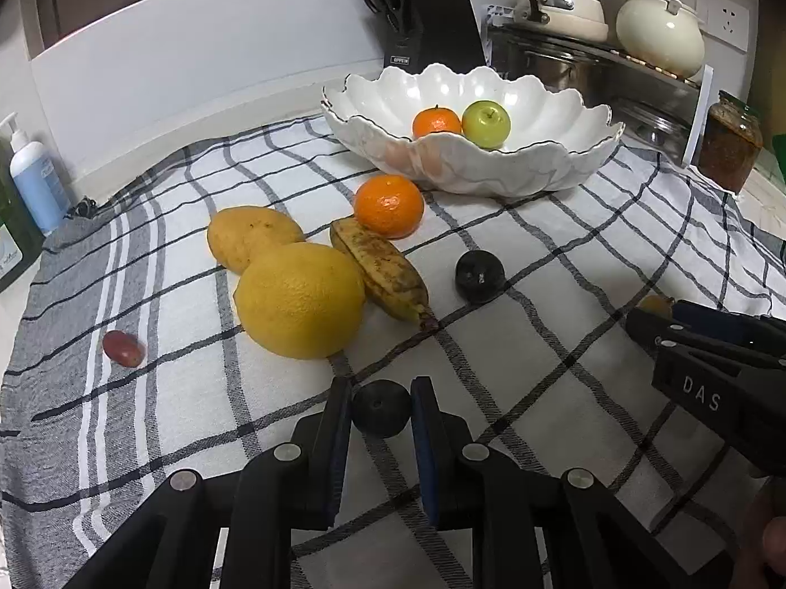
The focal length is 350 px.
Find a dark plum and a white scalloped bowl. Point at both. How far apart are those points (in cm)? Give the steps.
Dark plum: pixel (479, 277), depth: about 17.9 cm
White scalloped bowl: pixel (554, 165), depth: about 19.8 cm
Gap across the image: about 10.0 cm
Depth gap = 19.8 - 17.9 = 1.9 cm
Total distance = sqrt(gap across the image^2 + depth gap^2) = sqrt(10.0^2 + 1.9^2) = 10.2 cm
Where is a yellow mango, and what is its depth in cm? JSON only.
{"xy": [252, 236], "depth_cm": 19.5}
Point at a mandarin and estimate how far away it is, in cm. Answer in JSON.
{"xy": [437, 122], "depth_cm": 29.4}
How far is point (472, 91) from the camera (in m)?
0.372
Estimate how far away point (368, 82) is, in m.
0.348
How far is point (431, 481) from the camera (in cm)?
7.0
